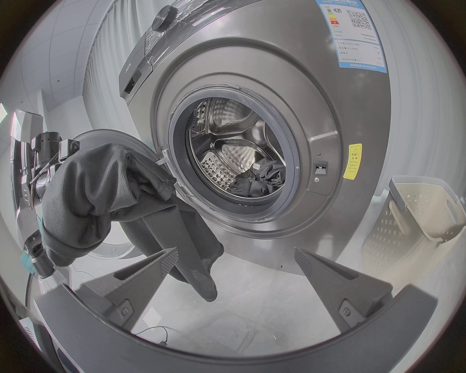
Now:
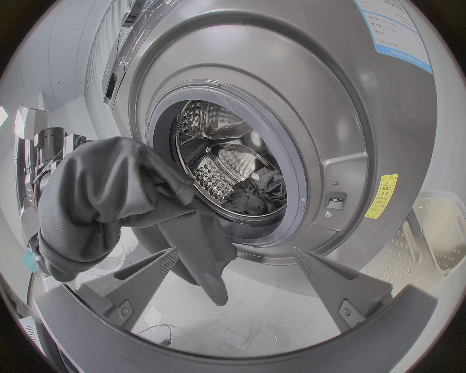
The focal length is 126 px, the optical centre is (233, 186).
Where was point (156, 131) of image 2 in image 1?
[178, 121]
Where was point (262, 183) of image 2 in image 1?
[262, 171]
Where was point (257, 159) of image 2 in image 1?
[257, 152]
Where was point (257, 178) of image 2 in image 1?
[258, 168]
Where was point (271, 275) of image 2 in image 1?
[273, 254]
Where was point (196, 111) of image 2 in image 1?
[203, 109]
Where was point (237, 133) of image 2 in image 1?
[239, 129]
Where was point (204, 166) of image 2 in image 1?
[209, 159]
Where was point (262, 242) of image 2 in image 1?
[265, 215]
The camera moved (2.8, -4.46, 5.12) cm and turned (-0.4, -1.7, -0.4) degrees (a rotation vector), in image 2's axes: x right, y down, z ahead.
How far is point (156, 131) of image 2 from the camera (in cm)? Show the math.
Same point in image 1: (178, 121)
Lens distortion: too large to triangulate
Depth by eye ≈ 20.1 cm
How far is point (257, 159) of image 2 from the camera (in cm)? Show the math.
Same point in image 1: (257, 152)
Lens distortion: small
With the camera's turn undone = (257, 152) rotated by (0.4, 1.7, 0.4) degrees = (261, 151)
Disparity in y = 151 - 159 = -8 px, too small to triangulate
Depth by eye ≈ 45.3 cm
